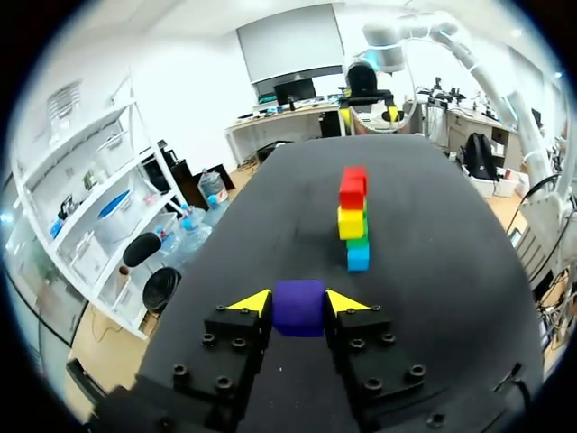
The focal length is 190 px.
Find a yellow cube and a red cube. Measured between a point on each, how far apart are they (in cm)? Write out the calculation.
Yellow cube: pixel (352, 227), depth ≈ 23.4 cm
Red cube: pixel (352, 193), depth ≈ 22.4 cm
Offset across the image ≈ 4.2 cm
Depth offset = 23.4 - 22.4 = 1.0 cm
Straight-line distance = √(offset across the image² + depth offset²) = √(4.2² + 1.0²) = 4.3 cm
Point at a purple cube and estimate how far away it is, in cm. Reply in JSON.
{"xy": [297, 298], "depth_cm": 10.4}
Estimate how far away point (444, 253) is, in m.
0.24
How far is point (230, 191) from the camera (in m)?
2.33
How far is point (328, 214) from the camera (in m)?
0.39
